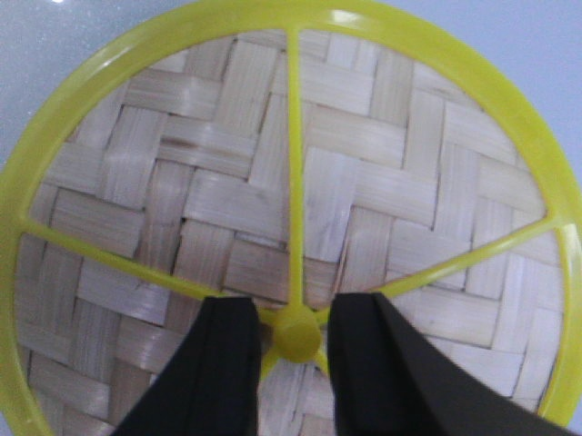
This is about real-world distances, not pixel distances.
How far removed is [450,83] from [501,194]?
4.2cm

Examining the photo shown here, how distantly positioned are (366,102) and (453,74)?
34mm

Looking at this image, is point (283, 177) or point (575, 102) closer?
point (283, 177)

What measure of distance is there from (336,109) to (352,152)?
15 mm

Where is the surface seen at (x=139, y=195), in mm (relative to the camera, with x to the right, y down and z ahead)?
(-48, -4, 145)

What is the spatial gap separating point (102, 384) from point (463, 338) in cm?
12.1

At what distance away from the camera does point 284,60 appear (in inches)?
5.89

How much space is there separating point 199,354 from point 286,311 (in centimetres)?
5.0

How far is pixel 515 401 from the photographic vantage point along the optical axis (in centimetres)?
15.9

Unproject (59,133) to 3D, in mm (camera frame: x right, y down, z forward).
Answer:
(-77, -25, 152)

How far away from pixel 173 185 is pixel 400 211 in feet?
0.24

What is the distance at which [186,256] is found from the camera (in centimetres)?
14.2

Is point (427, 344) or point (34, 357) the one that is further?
point (34, 357)

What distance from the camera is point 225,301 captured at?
107 mm

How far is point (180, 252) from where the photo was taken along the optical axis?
0.14m

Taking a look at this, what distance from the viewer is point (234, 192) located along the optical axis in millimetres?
142

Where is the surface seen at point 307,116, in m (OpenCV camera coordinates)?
(0.006, -0.030, 0.146)

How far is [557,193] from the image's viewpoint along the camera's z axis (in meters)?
0.16

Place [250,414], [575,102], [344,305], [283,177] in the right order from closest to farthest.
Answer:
[250,414] → [344,305] → [283,177] → [575,102]

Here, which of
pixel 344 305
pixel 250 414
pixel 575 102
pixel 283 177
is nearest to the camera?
pixel 250 414

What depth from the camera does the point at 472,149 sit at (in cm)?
15.3

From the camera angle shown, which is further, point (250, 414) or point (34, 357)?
point (34, 357)

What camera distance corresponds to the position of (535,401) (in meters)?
0.16
